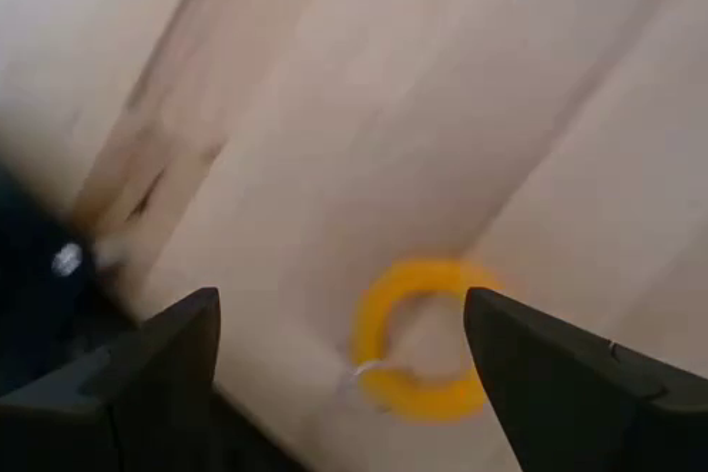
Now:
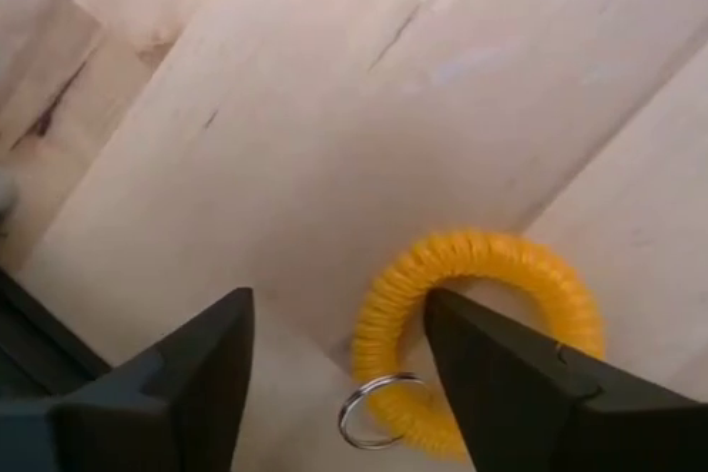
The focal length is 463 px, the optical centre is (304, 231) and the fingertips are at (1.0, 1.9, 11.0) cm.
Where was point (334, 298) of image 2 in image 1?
[339, 308]
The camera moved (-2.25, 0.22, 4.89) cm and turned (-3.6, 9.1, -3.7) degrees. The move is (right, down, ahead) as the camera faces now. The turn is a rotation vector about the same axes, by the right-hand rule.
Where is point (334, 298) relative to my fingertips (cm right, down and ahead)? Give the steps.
Same point in image 1: (339, 308)
Lens distortion: small
With the camera's turn undone = (339, 308) rotated by (3.6, -9.1, 3.7) degrees = (261, 278)
Parallax in x = 261 - 334 = -73 px
Pixels from centre = 261 - 304 = -43 px
Depth = (focal length * move right - pixels from centre * move ahead) / parallax = (463 * (-2.25) - (-43) * 4.89) / (-73) = (-1041.75 - (-210.27)) / (-73) = -831.48 / (-73) = 11.4 cm
Right of the camera = (x - centre x) * depth / focal length = (334 - 304) * 11.4 / 463 = 0.7 cm
Down from the camera = (y - centre y) * depth / focal length = (298 - 231) * 11.4 / 463 = 1.6 cm
Offset = (right, down, depth) - fingertips = (0.7, 1.6, 11.4) - (1.0, 1.9, 11.0) = (-0.3, -0.3, 0.4) cm
Between the fingers? maybe
